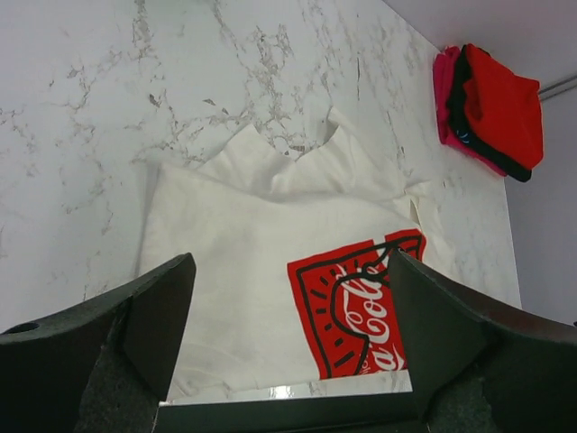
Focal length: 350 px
closer to viewer pixel (264,120) vs pixel (123,138):
Pixel (123,138).
depth of pixel (199,190):
36.4 cm.
Euclidean distance pixel (199,190) to pixel (32,229):
14.5 cm.
